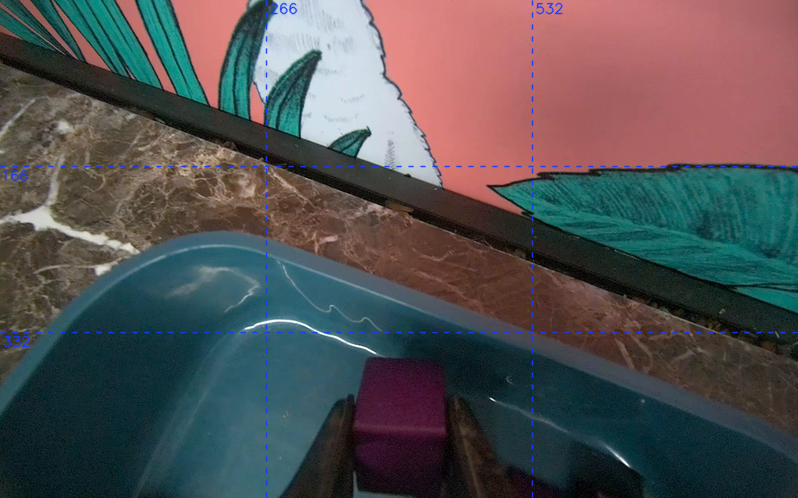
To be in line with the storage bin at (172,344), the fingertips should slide 9 centimeters to the left.
